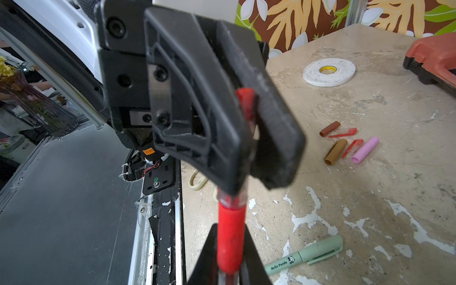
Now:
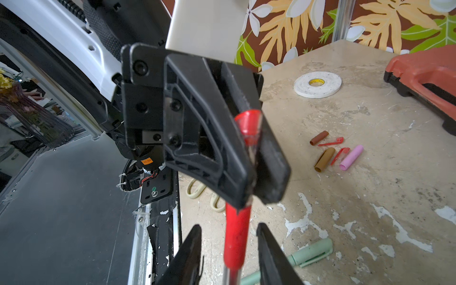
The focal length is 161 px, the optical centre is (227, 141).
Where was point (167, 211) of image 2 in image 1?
[169, 203]
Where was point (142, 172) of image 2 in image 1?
[145, 163]
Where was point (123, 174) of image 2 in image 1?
[126, 164]
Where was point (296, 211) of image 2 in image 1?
[304, 206]
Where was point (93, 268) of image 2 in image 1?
[96, 257]
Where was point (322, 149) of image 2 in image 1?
[332, 141]
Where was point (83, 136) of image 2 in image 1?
[87, 126]
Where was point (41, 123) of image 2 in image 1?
[45, 113]
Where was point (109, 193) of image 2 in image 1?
[112, 183]
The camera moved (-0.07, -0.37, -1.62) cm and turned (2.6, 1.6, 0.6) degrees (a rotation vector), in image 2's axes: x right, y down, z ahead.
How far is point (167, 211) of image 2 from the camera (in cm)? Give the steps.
Same point in image 1: (169, 203)
Lens distortion: small
Without the rotation = (169, 203) rotated by (-2.6, -1.6, -0.6) degrees = (163, 213)
Shift in x = 163 − 167 = -4 px, too small to triangulate
Estimated depth ≈ 32.6 cm
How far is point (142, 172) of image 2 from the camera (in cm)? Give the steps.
Same point in image 1: (145, 163)
Lens distortion: small
Without the rotation = (145, 163) rotated by (-2.6, -1.6, -0.6) degrees = (139, 172)
Shift in x = 139 − 142 = -3 px, too small to triangulate
Estimated depth ≈ 40.2 cm
